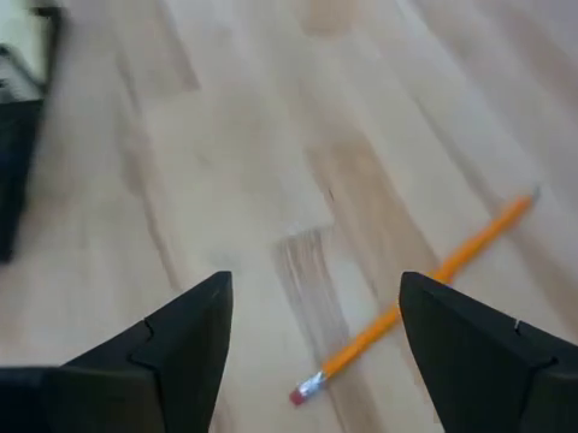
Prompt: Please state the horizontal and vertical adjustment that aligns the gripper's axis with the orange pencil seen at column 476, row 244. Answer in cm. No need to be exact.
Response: right 11 centimetres, down 4 centimetres

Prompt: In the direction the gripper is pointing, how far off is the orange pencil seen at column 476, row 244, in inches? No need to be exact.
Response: around 5 inches

